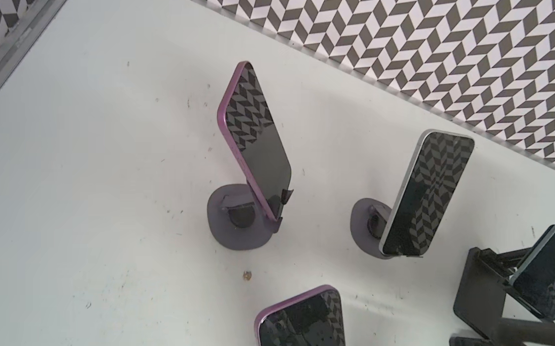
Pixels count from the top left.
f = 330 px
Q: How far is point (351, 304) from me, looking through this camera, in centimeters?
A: 41.1
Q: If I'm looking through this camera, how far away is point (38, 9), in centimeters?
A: 46.4
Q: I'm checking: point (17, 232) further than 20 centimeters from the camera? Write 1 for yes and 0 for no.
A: 1
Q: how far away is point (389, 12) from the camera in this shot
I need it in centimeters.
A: 53.7
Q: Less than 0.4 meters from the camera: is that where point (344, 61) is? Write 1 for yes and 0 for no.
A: 0
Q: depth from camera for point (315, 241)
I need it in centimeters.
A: 43.4
